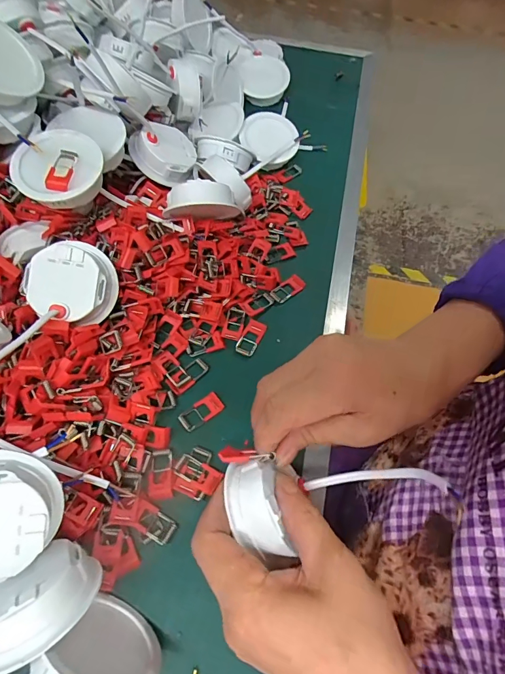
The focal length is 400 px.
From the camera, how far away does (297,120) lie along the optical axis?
1.810ft

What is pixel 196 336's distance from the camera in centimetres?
36.4

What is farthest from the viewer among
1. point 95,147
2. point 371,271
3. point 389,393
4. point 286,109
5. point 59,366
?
point 371,271

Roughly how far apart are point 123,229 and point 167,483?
217mm

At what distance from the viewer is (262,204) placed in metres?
0.44

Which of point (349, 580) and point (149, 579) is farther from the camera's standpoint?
point (149, 579)

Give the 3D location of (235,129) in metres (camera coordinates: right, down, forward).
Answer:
(-0.020, -0.250, 0.475)

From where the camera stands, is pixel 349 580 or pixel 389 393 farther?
pixel 389 393

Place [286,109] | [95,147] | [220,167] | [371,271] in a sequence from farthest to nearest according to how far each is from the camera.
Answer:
[371,271] > [286,109] > [220,167] > [95,147]

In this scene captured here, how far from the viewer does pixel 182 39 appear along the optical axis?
478 millimetres

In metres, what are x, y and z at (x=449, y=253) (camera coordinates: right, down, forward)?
(0.734, -0.311, 1.475)

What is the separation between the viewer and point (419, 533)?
10.58 inches

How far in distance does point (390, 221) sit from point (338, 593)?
5.112ft

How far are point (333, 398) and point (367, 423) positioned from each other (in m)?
0.03

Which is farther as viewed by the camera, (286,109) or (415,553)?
(286,109)

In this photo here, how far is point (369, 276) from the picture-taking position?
1.41m

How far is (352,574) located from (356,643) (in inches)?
1.07

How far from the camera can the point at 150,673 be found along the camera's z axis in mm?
220

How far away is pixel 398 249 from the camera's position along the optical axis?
148.0 centimetres

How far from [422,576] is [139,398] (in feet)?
0.77

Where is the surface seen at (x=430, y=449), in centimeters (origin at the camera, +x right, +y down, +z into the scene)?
(13.7, 8.7, 30.5)

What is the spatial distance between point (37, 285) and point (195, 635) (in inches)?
10.66

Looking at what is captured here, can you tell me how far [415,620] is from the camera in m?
0.26
